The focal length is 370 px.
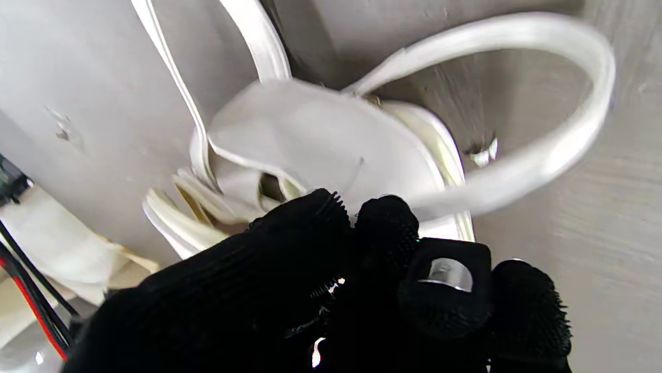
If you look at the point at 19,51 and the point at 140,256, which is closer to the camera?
the point at 19,51

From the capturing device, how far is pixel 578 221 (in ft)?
0.584

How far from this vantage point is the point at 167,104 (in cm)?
29.6

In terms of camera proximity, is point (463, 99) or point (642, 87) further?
point (463, 99)

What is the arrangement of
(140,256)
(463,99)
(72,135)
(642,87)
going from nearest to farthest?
(642,87) < (463,99) < (72,135) < (140,256)

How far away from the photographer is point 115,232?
2.649 ft

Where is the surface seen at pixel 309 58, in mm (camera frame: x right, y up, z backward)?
(-11, 63, -188)

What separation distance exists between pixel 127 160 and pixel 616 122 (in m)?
0.464

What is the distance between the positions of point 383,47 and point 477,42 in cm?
4.0

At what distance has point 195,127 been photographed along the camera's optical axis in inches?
11.81

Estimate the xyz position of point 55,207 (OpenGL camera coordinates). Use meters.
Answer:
(-0.701, -0.054, -0.915)

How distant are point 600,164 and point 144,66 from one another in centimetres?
28.4

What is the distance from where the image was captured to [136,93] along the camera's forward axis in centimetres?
30.8

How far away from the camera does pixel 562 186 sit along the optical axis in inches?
6.66

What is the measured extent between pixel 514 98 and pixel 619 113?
3.5cm

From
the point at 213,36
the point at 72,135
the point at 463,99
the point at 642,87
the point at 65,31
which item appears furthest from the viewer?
the point at 72,135

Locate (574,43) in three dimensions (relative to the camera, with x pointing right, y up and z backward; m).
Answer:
(0.080, 0.046, -0.126)

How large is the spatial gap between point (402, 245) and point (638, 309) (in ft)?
0.614

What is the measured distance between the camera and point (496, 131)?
0.542ft

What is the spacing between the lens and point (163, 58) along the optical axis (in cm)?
24.7

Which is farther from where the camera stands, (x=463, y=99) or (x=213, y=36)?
(x=213, y=36)

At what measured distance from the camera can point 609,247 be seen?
0.179 meters
